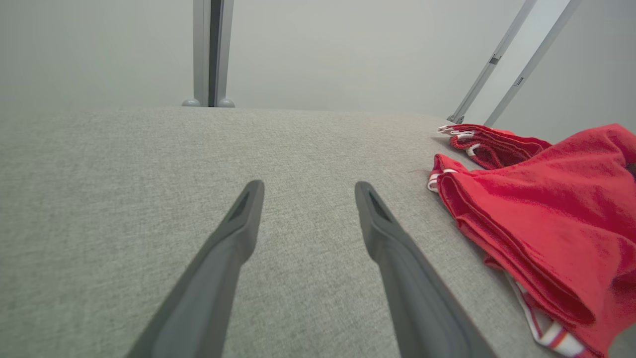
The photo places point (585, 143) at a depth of 23.9cm.
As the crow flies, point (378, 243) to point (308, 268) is 7.4cm.
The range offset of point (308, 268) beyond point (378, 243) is 6.2cm.
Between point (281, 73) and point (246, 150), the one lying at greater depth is point (281, 73).
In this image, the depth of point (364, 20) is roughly 61.6cm.
